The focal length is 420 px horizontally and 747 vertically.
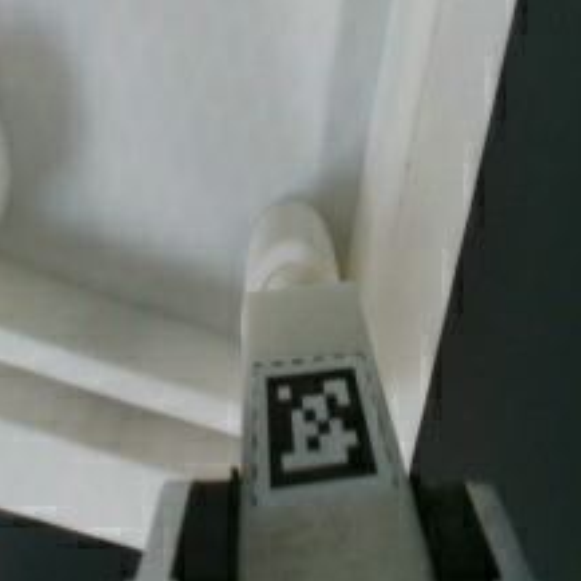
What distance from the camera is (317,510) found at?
2.63 inches

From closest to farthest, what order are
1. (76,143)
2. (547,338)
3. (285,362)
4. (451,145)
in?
1. (285,362)
2. (451,145)
3. (76,143)
4. (547,338)

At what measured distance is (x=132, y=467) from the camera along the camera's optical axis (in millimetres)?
143

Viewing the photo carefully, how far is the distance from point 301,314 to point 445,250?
2.09 inches

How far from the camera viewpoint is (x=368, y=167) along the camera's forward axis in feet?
0.46

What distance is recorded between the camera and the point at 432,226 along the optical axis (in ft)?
0.41

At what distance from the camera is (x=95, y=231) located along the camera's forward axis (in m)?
0.15

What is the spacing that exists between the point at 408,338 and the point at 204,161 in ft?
0.24

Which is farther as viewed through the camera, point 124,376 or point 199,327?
point 199,327

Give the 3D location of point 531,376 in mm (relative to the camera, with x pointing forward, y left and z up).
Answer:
(170, -97, -19)

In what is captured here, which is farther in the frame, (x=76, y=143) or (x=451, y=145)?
(x=76, y=143)

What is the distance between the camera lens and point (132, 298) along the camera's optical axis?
153 millimetres

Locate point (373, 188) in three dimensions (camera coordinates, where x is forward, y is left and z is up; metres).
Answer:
(0.129, -0.025, 0.018)

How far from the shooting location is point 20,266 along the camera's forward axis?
5.87 inches

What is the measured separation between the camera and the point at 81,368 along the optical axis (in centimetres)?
13.1

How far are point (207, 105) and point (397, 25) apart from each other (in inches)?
2.43

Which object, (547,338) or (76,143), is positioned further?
(547,338)

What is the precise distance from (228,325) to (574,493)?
155 millimetres

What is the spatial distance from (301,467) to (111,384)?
84 mm

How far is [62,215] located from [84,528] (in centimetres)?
6.0

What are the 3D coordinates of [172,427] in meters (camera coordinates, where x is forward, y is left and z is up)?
(0.151, 0.042, -0.027)

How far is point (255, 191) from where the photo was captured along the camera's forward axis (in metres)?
0.15

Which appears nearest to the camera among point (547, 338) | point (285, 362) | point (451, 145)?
point (285, 362)
